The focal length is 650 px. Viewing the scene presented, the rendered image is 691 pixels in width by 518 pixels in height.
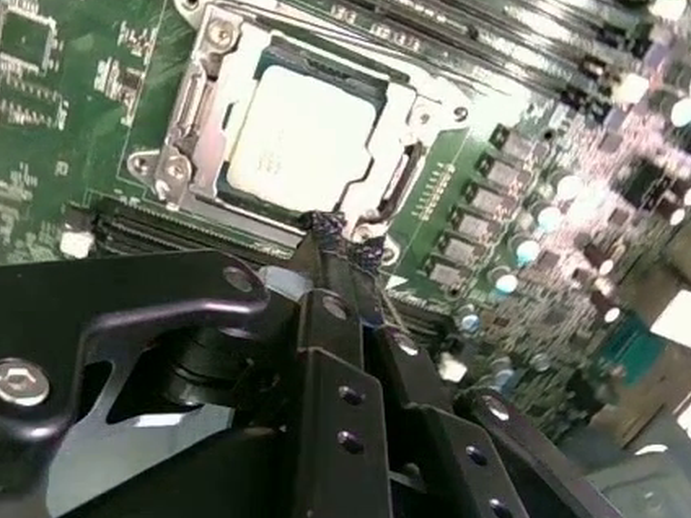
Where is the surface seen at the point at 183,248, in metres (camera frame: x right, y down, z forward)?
(-0.059, -0.004, 0.234)

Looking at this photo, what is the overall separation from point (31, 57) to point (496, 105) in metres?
0.15

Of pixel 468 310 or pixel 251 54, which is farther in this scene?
pixel 468 310

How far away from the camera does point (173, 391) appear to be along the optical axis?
104mm

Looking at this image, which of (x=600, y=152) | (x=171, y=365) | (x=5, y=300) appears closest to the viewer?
(x=5, y=300)

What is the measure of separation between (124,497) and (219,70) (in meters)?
0.16

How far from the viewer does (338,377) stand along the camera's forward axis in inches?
3.73

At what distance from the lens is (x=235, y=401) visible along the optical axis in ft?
0.36

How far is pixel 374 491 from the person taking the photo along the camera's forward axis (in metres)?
0.07

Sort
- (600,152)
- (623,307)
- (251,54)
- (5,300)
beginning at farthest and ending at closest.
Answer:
(623,307), (600,152), (251,54), (5,300)

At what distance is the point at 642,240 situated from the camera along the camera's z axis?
251 millimetres

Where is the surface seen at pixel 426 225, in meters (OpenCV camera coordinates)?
(0.029, -0.012, 0.241)

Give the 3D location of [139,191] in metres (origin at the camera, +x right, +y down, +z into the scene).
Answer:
(-0.073, -0.024, 0.224)

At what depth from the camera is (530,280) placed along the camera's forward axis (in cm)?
25.6

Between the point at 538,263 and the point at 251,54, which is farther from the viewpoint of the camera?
the point at 538,263

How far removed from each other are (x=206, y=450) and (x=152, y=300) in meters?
0.03

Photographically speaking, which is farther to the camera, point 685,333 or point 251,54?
point 685,333

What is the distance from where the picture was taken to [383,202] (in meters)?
0.23

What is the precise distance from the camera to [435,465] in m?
0.09

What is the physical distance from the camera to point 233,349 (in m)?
0.11

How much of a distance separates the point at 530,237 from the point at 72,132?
16.6 centimetres

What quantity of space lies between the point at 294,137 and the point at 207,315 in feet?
0.40
